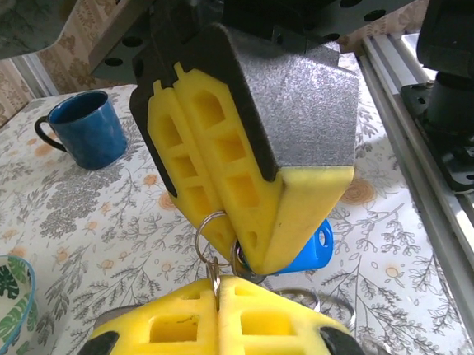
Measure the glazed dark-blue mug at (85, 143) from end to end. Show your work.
True size ≈ 11.5 cm
Opposite edges: (65, 99), (97, 169)
Apparent size = √((97 - 65)² + (169 - 99)²) = 77 px
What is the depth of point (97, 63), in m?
0.116
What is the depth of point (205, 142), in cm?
8.9
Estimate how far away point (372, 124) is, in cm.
41.1
